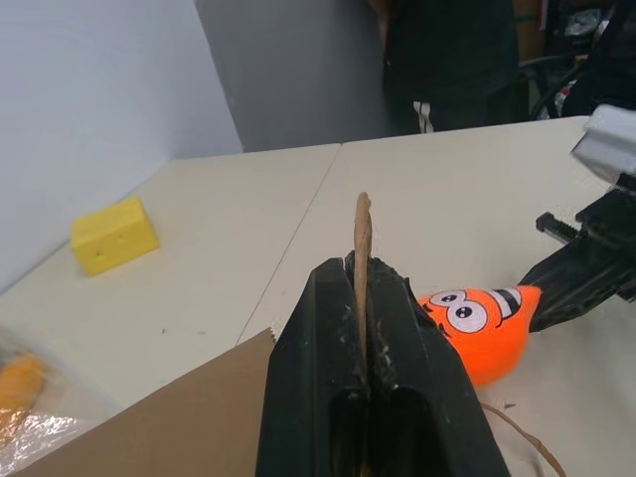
- The point at (461, 323) to the point at (600, 53), how far?
a: 200.0 cm b: 114.5 cm c: 65.6 cm
- b
- The point at (600, 53) — depth?
a: 52.2 cm b: 100.7 cm c: 27.1 cm
- b
- In the actual world, the point at (445, 29) is how far from the point at (470, 399)?
a: 51.9 cm b: 96.8 cm c: 180.4 cm
- b
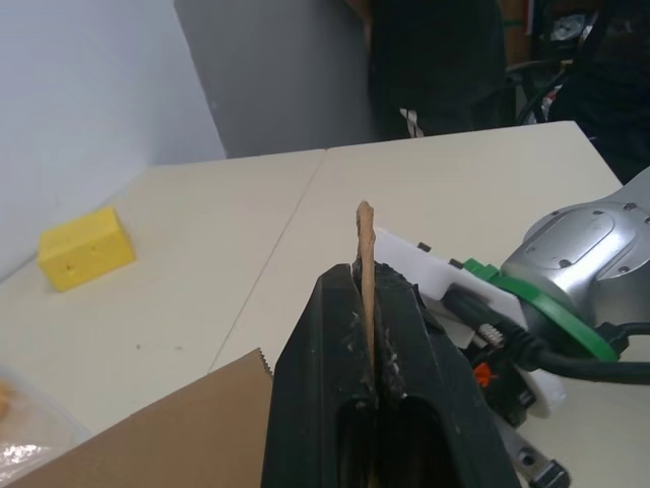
- The point at (192, 351) to the point at (240, 318), how far?
a: 3.4 cm b: 12.7 cm c: 8.2 cm d: 5.3 cm
- d
- The point at (109, 236) — depth?
a: 30.7 cm b: 50.8 cm
- b
- In the actual world, the point at (322, 180) is how far from the point at (332, 297)?
a: 30.1 cm b: 181.3 cm c: 54.8 cm d: 99.7 cm
- c
